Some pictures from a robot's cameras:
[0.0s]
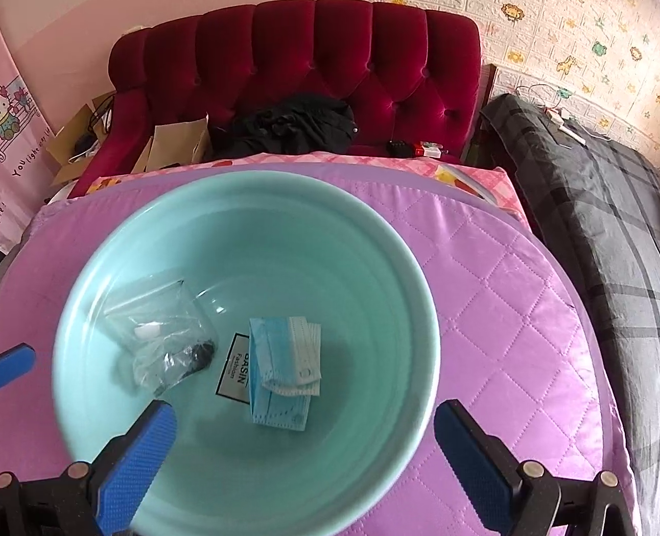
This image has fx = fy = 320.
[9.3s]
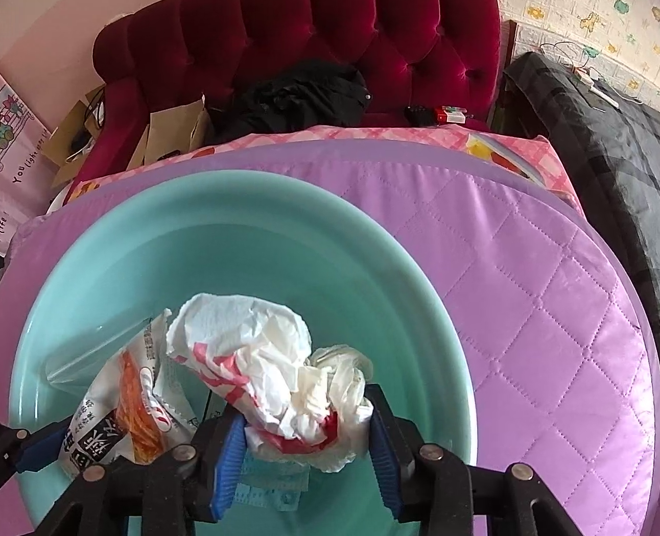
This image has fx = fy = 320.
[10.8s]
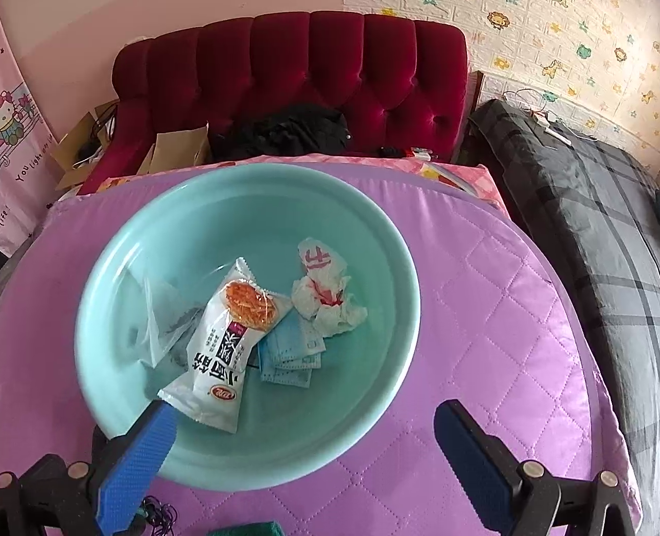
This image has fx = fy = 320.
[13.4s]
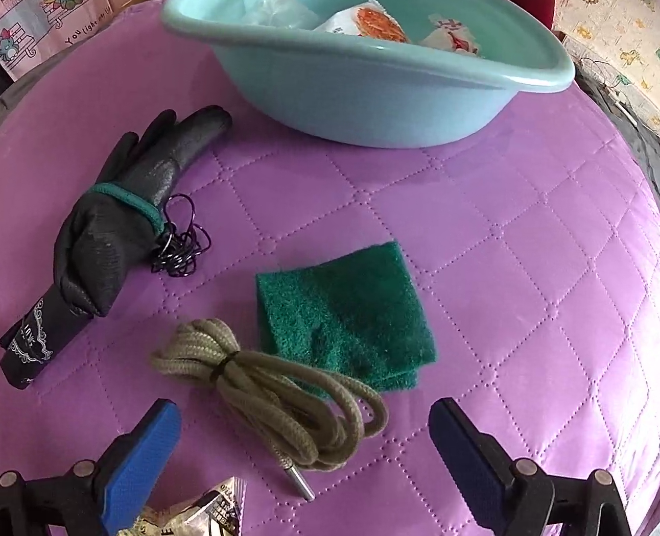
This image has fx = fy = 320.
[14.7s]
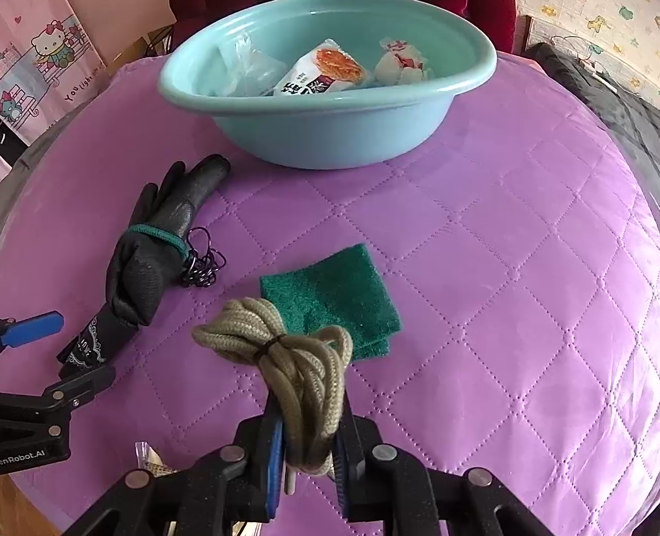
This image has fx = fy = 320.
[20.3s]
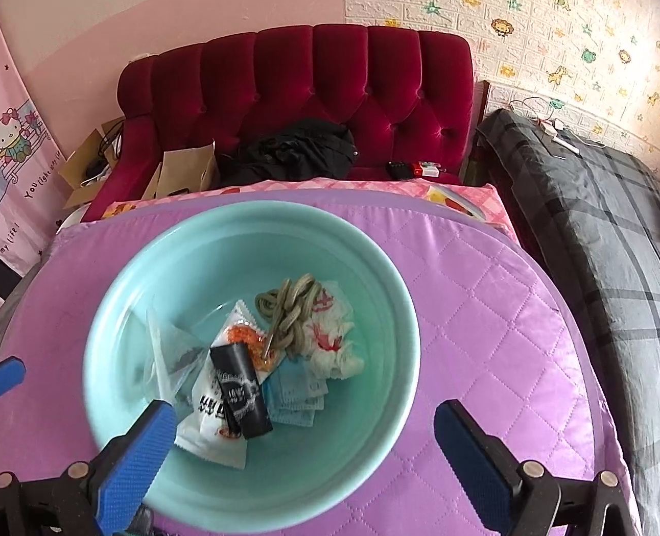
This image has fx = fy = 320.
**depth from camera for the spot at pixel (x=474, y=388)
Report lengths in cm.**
25.9cm

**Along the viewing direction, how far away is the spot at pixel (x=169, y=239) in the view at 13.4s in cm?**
13.5cm

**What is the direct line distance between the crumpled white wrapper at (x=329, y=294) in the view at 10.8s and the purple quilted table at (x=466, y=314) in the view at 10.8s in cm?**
14.5cm

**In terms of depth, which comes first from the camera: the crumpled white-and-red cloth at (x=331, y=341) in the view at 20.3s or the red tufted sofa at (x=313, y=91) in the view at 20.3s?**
the crumpled white-and-red cloth

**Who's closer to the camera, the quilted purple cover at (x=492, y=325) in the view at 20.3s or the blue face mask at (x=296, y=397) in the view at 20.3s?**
the blue face mask

